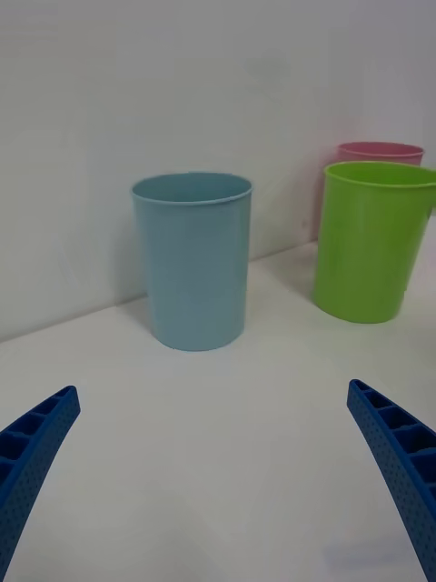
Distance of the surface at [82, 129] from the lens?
Roughly 49.2 cm from the viewpoint.
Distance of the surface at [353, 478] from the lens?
Roughly 34.1 cm from the viewpoint.
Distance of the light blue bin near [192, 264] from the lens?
Roughly 44.4 cm from the viewpoint.
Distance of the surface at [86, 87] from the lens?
Roughly 47.2 cm from the viewpoint.
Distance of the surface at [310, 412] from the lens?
Roughly 41.4 cm from the viewpoint.
